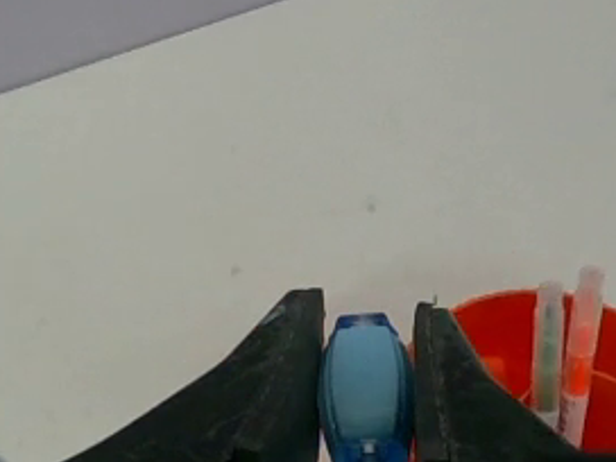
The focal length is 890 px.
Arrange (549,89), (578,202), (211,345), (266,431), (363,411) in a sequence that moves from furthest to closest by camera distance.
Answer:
(549,89), (578,202), (211,345), (363,411), (266,431)

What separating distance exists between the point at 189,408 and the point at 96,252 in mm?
355

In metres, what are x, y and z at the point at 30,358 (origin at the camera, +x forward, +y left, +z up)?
(0.412, 0.123, -0.057)

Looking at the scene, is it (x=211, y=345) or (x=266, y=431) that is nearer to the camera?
(x=266, y=431)

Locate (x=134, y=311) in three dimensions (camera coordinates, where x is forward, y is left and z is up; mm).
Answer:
(430, 80, -38)

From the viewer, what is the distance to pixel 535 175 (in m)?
0.50

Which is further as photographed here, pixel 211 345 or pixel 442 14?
pixel 442 14

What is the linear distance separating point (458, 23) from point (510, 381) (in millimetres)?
277

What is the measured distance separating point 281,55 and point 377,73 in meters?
0.06

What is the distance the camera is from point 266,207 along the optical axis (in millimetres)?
467

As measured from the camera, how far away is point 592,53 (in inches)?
21.79

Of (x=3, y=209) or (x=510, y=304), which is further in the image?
(x=3, y=209)

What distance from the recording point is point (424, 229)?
0.47 m

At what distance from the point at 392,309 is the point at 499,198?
95mm

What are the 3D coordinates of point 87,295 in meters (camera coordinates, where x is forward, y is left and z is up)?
(0.430, 0.102, -0.030)

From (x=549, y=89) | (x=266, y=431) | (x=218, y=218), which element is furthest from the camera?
(x=549, y=89)

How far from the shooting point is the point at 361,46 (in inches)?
20.82

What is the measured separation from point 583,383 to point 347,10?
1.026 ft

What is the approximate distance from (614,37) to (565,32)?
3.6 cm

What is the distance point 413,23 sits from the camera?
21.42 inches

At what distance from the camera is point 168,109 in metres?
0.49

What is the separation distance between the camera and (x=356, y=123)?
0.50m

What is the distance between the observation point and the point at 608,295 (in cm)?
46.8
